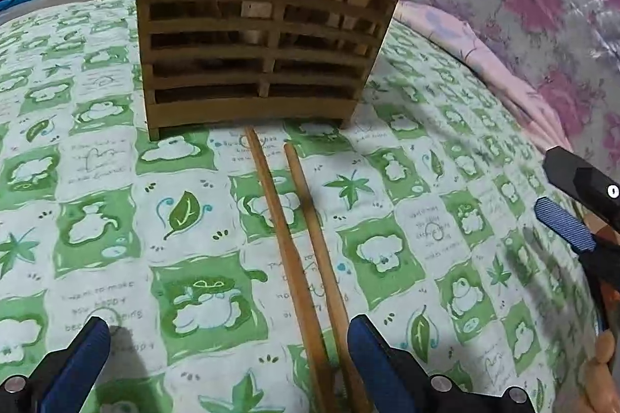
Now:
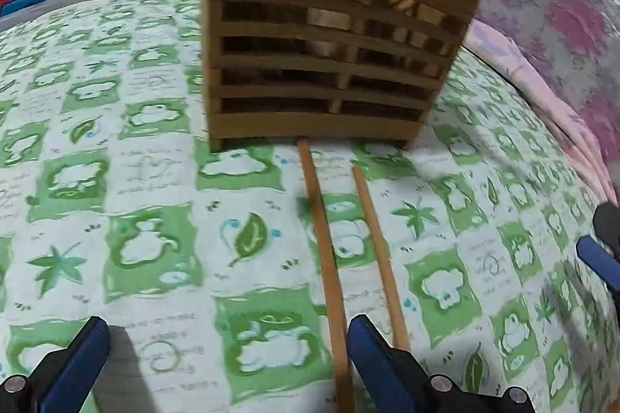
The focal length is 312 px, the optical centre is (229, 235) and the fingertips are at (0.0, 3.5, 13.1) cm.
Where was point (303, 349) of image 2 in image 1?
[234, 310]
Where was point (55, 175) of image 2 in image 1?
[13, 171]
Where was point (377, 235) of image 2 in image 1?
[309, 206]
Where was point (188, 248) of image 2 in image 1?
[127, 225]
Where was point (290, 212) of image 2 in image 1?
[222, 189]
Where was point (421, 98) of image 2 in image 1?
[352, 76]
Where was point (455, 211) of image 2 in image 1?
[392, 182]
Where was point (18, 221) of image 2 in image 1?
out of view
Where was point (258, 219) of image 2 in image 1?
[191, 196]
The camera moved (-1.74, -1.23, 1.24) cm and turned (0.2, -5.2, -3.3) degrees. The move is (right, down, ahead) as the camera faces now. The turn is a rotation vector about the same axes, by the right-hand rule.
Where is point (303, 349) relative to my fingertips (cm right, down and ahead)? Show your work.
In image 1: (234, 310)
Lens distortion: too large to triangulate
Estimated depth ≈ 11.5 cm
Right of the camera ≈ 2.9 cm
Down from the camera ≈ 4.5 cm
From the fingertips = (right, down, depth) − fingertips = (2.9, 4.5, 11.5) − (0.0, 3.5, 13.1) = (2.9, 1.0, -1.6) cm
Between the fingers? maybe
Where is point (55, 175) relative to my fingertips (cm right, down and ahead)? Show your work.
In image 1: (13, 171)
Lens distortion: too large to triangulate
Estimated depth ≈ 15.5 cm
Right of the camera ≈ -9.9 cm
Down from the camera ≈ -3.4 cm
From the fingertips = (right, down, depth) − fingertips = (-9.9, -3.4, 15.5) − (0.0, 3.5, 13.1) = (-9.9, -6.9, 2.4) cm
Between the fingers? no
